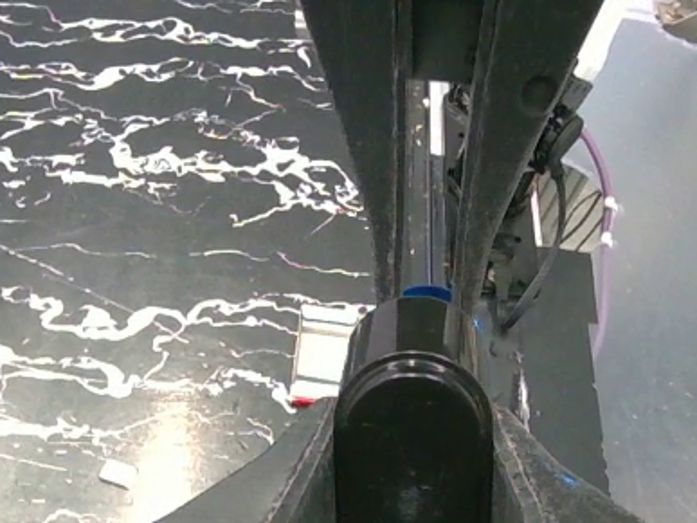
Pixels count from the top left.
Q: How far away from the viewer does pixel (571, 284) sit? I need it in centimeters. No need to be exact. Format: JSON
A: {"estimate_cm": 53}
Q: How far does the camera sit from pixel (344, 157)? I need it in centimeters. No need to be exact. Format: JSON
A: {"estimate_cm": 57}
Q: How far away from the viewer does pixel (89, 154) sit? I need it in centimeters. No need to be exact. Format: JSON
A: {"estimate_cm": 55}
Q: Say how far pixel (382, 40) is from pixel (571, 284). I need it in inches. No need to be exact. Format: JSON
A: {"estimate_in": 16}
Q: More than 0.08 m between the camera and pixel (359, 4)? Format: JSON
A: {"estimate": true}
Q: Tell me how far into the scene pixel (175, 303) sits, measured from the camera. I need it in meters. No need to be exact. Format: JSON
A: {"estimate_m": 0.49}
